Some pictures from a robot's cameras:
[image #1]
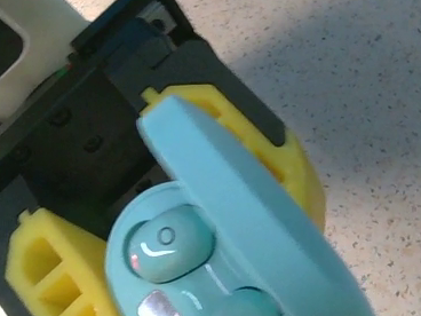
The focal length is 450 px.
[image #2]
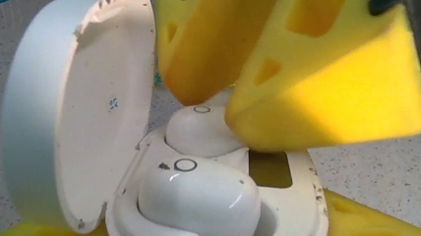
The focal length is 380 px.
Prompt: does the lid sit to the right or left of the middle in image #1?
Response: Right.

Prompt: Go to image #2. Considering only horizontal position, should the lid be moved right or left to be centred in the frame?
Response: Right.

